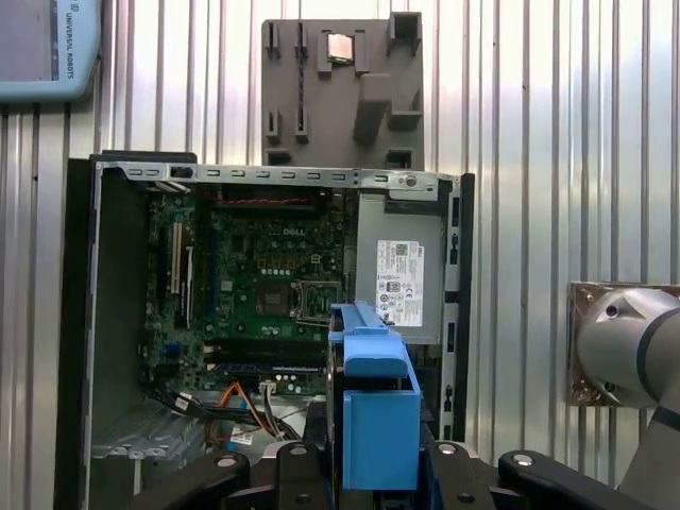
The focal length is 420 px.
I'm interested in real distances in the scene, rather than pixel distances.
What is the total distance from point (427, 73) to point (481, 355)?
0.375 meters

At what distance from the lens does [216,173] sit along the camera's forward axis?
0.369 metres

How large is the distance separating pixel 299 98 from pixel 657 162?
1.567 ft

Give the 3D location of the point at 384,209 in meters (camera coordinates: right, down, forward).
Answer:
(0.042, -0.046, 0.386)

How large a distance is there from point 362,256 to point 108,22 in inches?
18.68

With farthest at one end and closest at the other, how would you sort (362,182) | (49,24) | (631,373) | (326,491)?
(49,24) → (631,373) → (362,182) → (326,491)

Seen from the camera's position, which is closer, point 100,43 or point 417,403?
point 417,403

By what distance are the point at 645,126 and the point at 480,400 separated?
0.421m

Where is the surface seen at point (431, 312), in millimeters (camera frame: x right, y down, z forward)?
(86, 48, 384)

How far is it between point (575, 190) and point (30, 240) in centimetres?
71.4

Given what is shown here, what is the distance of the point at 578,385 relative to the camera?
0.537 m

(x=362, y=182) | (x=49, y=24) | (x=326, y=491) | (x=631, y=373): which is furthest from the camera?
(x=49, y=24)

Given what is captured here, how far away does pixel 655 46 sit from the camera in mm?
554

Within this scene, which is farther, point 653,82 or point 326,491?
point 653,82

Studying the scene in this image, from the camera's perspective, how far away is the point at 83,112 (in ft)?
1.787

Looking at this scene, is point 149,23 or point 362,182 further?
point 149,23

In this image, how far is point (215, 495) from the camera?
0.097m

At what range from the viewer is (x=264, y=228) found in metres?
0.525

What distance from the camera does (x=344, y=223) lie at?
526mm

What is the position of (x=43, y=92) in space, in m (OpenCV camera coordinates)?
(-0.357, -0.203, 0.506)

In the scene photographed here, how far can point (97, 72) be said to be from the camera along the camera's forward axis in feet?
1.791

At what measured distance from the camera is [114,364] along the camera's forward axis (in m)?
0.428

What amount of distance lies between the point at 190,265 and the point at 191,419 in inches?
6.88
